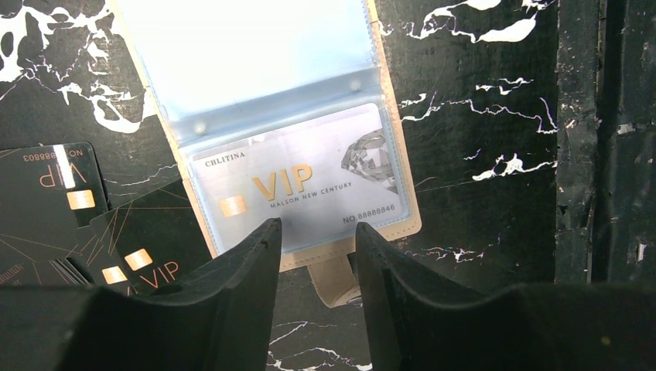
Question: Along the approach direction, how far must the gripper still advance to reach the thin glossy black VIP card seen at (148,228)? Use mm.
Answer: Something like 7 millimetres.

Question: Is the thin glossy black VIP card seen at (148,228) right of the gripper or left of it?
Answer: Left, no doubt.

